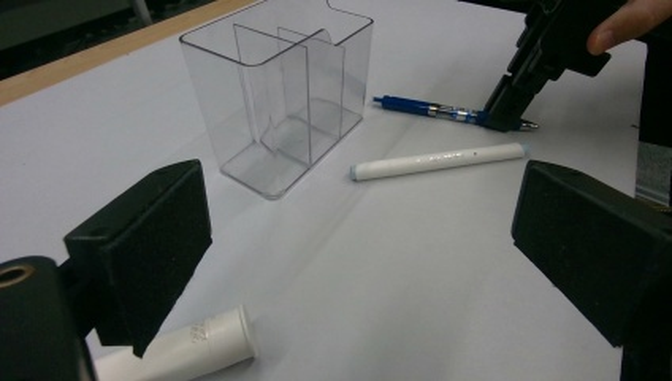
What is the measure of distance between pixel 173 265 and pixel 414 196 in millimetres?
199

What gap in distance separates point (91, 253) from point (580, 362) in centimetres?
21.5

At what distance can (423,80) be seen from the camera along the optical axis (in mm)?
363

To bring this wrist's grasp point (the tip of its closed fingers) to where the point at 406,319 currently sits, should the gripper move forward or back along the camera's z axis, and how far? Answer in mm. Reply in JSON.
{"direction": "forward", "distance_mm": 75}

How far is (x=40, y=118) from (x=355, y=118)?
0.28 m

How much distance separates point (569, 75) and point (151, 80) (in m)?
0.45

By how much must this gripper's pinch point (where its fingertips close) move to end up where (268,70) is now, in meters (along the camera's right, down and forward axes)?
(-0.045, -0.065, 0.068)

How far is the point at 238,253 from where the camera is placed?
0.21m

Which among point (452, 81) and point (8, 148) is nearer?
point (8, 148)

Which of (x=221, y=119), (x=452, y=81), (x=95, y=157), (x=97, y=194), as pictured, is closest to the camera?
(x=221, y=119)

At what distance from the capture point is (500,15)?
491 millimetres

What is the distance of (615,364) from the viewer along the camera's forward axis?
172 millimetres

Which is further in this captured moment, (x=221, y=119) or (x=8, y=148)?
(x=8, y=148)

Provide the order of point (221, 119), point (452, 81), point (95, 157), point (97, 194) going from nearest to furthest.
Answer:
point (221, 119) < point (97, 194) < point (95, 157) < point (452, 81)

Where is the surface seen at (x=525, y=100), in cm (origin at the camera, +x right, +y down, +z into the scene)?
(15.2, -7.2, 27.5)

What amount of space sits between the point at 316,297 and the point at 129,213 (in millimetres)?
146

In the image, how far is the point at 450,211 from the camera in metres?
0.24

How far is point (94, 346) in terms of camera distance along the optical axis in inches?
6.88

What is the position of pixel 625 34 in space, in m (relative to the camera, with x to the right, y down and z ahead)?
(0.179, -0.097, 0.211)

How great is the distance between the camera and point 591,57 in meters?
0.23

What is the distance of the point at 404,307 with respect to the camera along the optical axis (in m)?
0.19

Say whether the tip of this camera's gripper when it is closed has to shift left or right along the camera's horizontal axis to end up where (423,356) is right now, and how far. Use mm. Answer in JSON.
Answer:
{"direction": "right", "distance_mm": 35}

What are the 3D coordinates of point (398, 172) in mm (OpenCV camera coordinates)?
(47, -14, 258)

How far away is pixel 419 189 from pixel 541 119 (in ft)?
0.52

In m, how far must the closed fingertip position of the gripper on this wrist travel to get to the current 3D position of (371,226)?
0.12

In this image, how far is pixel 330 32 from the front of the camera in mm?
275

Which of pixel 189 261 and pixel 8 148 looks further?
pixel 8 148
